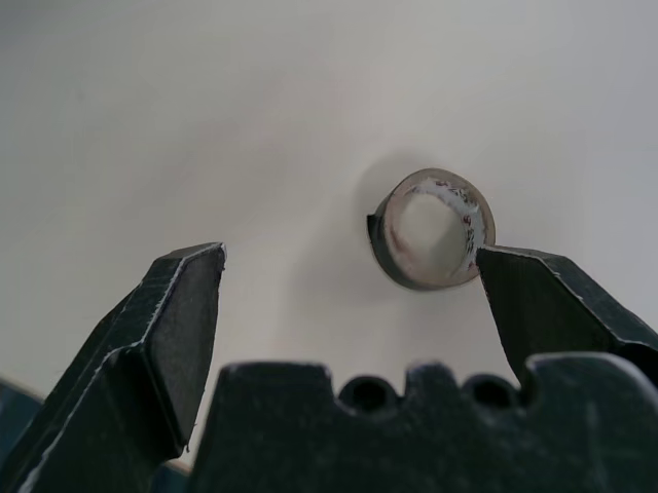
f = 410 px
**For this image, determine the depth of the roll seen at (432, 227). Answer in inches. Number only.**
6.9

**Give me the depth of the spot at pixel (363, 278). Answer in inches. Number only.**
6.5

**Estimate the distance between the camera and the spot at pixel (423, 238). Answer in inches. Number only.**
6.8

